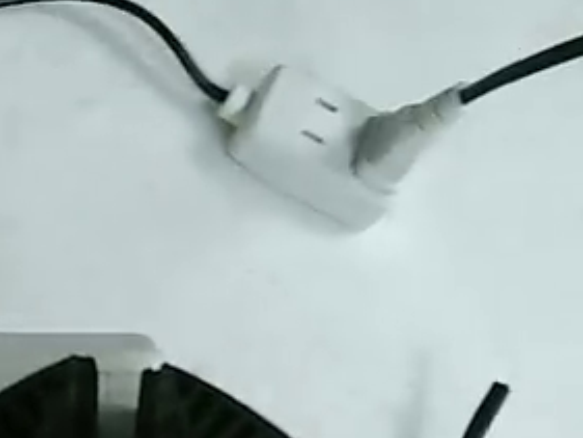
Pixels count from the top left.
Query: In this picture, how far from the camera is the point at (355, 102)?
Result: 27.6 centimetres.
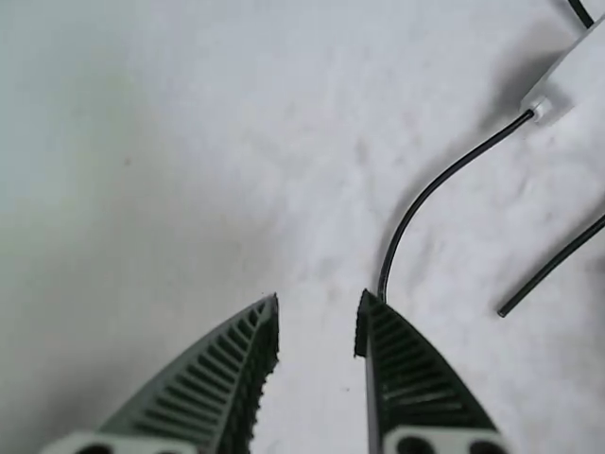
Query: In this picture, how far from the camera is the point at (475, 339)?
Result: 17.7 centimetres.
